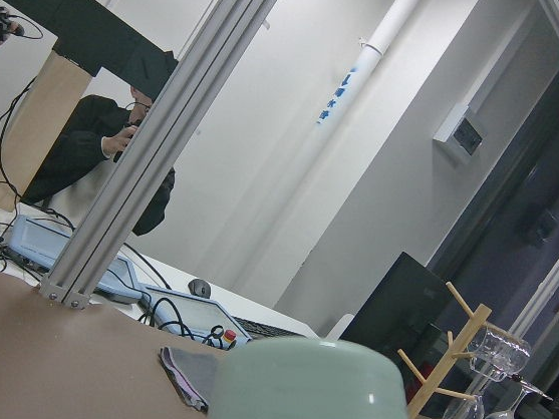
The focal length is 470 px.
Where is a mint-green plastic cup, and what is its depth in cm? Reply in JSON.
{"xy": [295, 398], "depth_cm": 11.1}
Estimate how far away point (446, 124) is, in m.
2.682
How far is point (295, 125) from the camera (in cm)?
294.9
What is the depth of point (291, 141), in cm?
296.5
